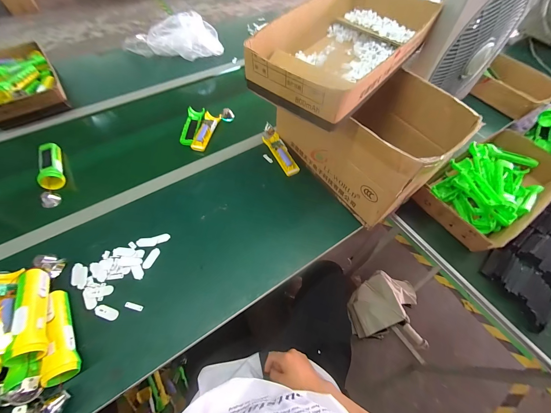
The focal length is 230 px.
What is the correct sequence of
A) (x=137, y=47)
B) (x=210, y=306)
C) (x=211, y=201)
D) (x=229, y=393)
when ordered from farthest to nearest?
(x=137, y=47)
(x=211, y=201)
(x=210, y=306)
(x=229, y=393)

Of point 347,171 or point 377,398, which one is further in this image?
point 377,398

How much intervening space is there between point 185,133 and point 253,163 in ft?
0.895

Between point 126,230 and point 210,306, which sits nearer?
point 210,306

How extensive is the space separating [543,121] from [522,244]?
1.663 feet

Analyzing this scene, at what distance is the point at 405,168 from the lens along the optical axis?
1.363 feet

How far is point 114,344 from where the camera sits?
45.9cm

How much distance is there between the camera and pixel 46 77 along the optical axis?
2.983ft

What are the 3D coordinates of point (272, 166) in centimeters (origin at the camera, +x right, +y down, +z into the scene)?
(-1.0, -12.5, 71.9)

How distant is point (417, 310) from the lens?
48.22 inches

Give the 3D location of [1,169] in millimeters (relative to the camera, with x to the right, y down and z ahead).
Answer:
(-876, -118, 741)

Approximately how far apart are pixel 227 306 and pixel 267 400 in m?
0.188

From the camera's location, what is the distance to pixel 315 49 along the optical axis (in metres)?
0.552

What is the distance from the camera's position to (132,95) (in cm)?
93.0

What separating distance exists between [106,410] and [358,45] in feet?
4.996

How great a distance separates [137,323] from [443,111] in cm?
79.4

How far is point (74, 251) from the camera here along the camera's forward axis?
54.8 cm

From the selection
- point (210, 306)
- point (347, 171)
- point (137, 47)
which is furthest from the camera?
point (137, 47)

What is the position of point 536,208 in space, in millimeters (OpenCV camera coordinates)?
(691, 6, 615)

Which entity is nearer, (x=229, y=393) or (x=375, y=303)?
(x=229, y=393)

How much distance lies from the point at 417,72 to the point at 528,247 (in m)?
0.551

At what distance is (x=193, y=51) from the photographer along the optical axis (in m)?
1.032

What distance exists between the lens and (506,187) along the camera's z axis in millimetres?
644
